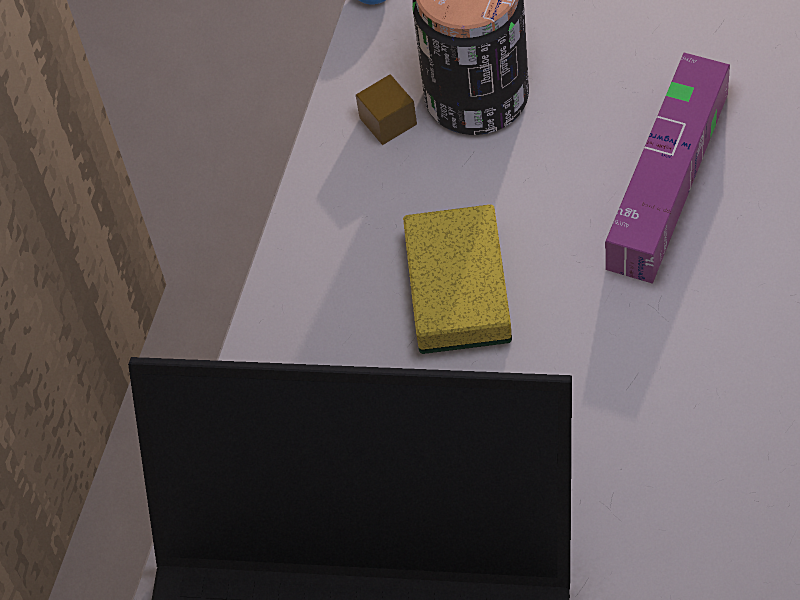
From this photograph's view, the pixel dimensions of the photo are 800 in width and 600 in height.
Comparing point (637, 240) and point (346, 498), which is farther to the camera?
point (637, 240)

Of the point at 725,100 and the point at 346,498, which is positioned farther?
the point at 725,100

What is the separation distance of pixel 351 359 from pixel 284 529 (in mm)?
179

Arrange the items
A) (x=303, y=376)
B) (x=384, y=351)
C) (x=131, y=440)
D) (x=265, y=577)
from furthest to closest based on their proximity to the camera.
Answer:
(x=131, y=440) > (x=384, y=351) > (x=265, y=577) > (x=303, y=376)

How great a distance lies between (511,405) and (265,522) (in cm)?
21.4

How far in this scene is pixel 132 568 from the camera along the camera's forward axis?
2.411m

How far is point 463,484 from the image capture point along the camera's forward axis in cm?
148.9

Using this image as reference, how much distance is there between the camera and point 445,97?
1718 millimetres

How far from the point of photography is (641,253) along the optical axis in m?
1.639

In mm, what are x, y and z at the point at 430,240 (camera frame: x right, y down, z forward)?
(24, -47, 1674)

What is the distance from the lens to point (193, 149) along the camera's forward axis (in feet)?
8.866

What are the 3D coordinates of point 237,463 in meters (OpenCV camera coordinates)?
(-0.115, 0.116, 1.504)

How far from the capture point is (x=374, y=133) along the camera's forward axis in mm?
1762

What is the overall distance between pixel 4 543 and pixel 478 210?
80.2cm

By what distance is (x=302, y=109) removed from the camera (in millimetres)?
2720

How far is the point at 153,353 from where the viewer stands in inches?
100.52

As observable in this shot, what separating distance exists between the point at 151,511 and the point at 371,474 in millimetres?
170

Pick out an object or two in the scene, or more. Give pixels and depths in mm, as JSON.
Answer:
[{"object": "block", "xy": [386, 109], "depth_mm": 1737}, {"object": "sponge", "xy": [457, 279], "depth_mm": 1654}]
